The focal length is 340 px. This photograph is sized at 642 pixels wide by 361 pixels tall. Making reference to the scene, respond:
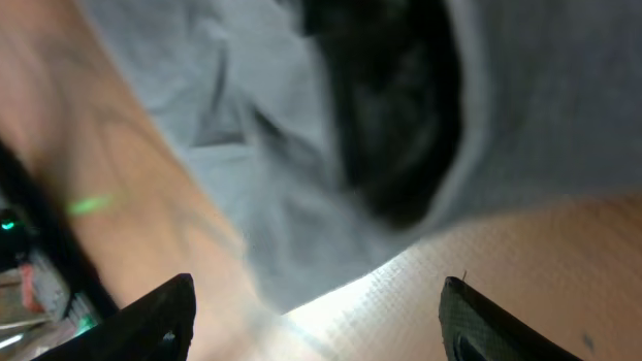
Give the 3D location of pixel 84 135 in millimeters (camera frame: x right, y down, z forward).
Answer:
(-214, -41, 298)

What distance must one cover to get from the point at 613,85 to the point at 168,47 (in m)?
0.218

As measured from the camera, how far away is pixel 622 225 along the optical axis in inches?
4.90

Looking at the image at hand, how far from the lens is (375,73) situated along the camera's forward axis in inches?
5.93

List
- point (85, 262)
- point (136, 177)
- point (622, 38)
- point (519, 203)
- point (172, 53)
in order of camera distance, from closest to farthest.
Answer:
point (622, 38) → point (519, 203) → point (172, 53) → point (136, 177) → point (85, 262)

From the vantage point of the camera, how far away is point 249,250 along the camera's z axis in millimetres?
214

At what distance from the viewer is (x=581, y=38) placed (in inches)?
4.64

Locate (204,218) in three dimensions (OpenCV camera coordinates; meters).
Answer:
(-0.084, 0.027, 0.241)

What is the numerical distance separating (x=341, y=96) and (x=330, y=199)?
0.053m

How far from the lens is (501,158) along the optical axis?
0.454ft

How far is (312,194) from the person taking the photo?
178mm

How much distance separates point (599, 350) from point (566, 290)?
2.7cm

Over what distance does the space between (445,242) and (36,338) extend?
0.426 meters

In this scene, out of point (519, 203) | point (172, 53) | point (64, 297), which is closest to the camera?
point (519, 203)

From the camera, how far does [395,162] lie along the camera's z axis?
157 millimetres

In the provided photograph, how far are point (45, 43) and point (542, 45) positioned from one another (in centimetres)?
37.7

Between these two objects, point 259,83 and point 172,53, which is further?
point 172,53

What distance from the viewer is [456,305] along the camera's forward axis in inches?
3.33

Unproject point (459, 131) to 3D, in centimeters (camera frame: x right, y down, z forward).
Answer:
(5.9, -2.1, 14.3)

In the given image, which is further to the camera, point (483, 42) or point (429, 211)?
point (429, 211)

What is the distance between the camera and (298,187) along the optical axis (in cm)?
18.0

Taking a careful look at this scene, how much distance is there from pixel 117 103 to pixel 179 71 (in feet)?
0.326

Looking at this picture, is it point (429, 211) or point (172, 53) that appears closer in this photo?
point (429, 211)
